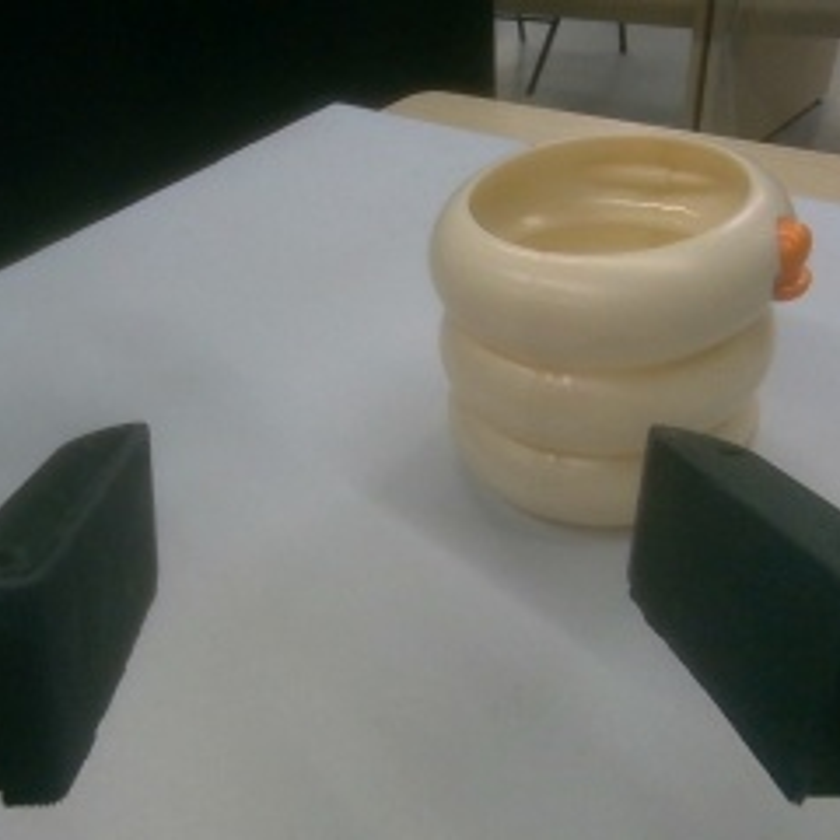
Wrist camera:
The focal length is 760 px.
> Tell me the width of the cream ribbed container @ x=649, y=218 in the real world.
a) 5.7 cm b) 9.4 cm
b)
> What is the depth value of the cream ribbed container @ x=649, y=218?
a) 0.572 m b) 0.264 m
b)
